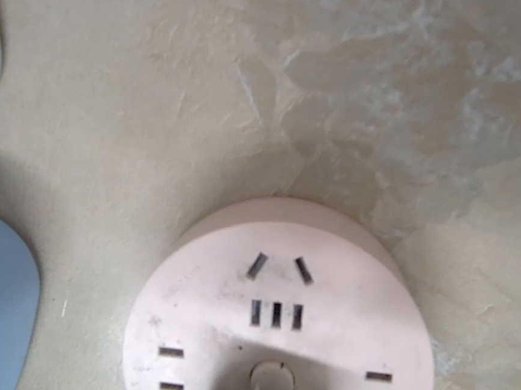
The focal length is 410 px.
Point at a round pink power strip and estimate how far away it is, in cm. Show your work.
Position in the image: (278, 284)
Edge pixels: (132, 312), (433, 373)
Size in the image = sqrt((433 - 132)**2 + (373 - 312)**2) = 307 px
True size ~ 9.6 cm
Distance from the camera = focal length * true size / size in the image = 410 * 9.6 / 307 = 12.8 cm
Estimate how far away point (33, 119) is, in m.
0.143
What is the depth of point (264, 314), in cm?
12.5
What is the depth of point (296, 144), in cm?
13.6
